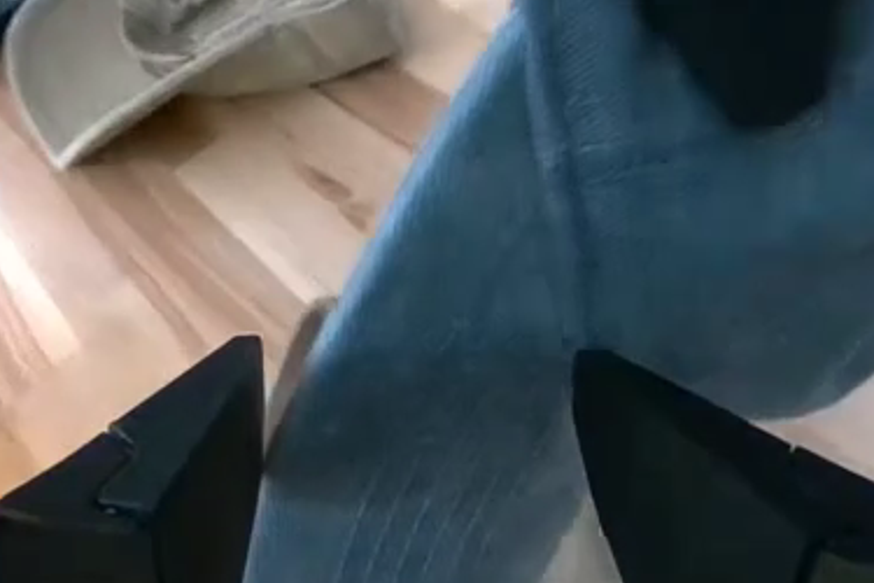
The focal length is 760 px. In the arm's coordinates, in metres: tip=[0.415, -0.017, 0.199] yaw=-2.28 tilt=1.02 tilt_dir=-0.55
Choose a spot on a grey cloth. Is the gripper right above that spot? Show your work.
Grey cloth: pixel (565, 294)
Where the gripper would land: (450, 386)
Error right in the picture ≈ 0.018 m
Error up in the picture ≈ 0.007 m
Picture right, in the arm's axes = (cos(yaw), sin(yaw)) = (cos(-2.28), sin(-2.28)) = (-0.651, -0.759)
Picture up, in the arm's axes = (-sin(yaw), cos(yaw)) = (0.759, -0.651)
Move = error right × picture right + error up × picture up = 0.018 × (-0.651, -0.759) + 0.007 × (0.759, -0.651) = (-0.006, -0.018) m
Target = tip + move = (0.415, -0.017) + (-0.006, -0.018) = (0.409, -0.035) m
Distance to move = √((-0.006)² + (-0.018)²) = 0.019 m
Lined up (within 0.02 m)? 0.019 < 0.02, so yes
